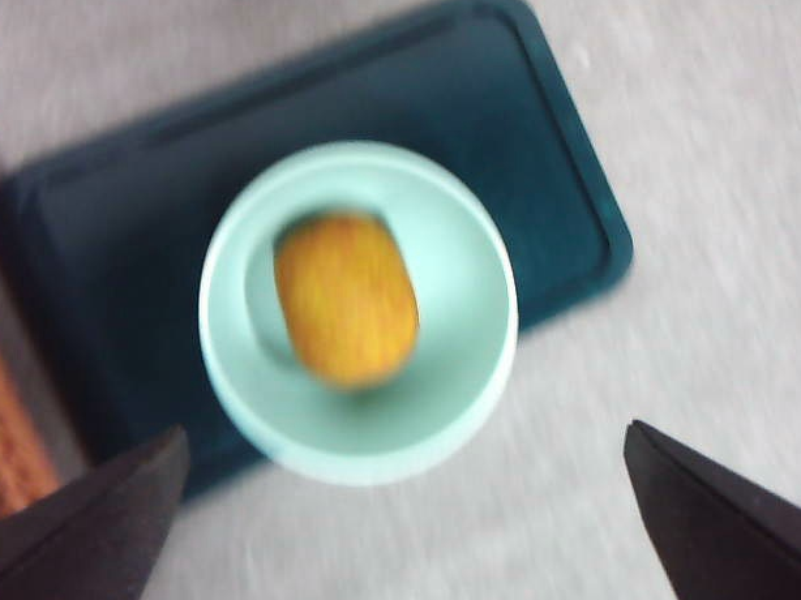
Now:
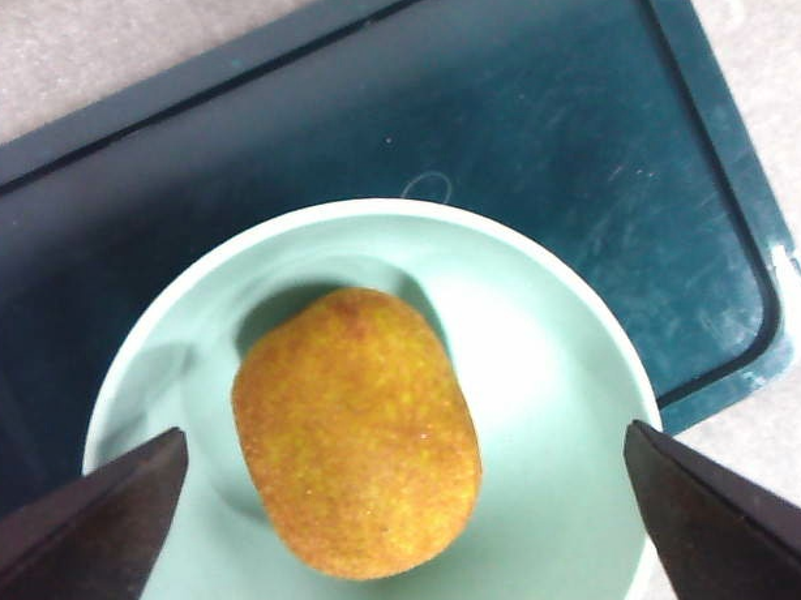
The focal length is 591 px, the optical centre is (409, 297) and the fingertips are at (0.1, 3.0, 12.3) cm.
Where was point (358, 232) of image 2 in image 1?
[352, 178]
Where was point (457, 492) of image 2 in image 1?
[404, 330]
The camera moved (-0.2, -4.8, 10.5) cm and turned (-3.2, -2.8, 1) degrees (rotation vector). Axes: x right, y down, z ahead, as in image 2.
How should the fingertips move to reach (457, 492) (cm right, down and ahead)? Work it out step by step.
Same point in image 1: (404, 330)
Lens distortion: small
With the camera's turn undone = (404, 330) rotated by (3.2, 2.8, -1) degrees = (433, 297)
Parallax in y = 297 - 492 = -195 px
Pixels from centre = 297 - 297 = 0 px
Depth = (focal length * move down - pixels from centre * move ahead) / parallax = (591 * (-4.8) - 0 * 10.5) / (-195) = (-2836.8 - 0) / (-195) = -2836.8 / (-195) = 14.5 cm
Right of the camera = (x - centre x) * depth / focal length = (457 - 409) * 14.5 / 591 = 1.2 cm
Down from the camera = (y - centre y) * depth / focal length = (492 - 297) * 14.5 / 591 = 4.8 cm
Offset = (right, down, depth) - fingertips = (1.2, 4.8, 14.5) - (0.1, 3.0, 12.3) = (1.1, 1.8, 2.2) cm
If I closed now, would that point be between the fingertips? no
